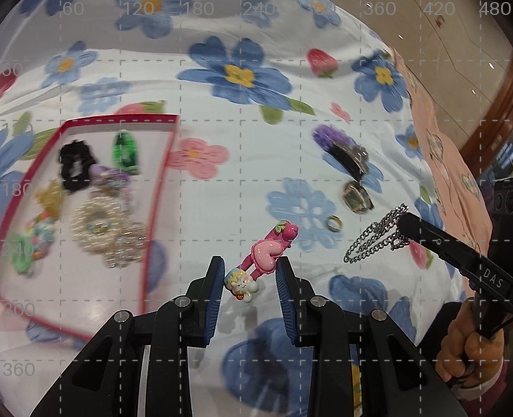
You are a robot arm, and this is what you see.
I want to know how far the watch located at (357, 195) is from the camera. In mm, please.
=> 295
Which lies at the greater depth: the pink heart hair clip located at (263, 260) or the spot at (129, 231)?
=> spot at (129, 231)
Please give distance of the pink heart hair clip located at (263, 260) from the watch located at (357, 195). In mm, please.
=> 239
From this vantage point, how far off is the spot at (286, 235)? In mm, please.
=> 130
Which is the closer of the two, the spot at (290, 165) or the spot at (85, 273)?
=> spot at (85, 273)
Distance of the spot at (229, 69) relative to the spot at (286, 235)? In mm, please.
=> 457
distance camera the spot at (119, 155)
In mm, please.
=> 219
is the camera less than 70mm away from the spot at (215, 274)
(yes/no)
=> No
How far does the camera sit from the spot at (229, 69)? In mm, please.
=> 414
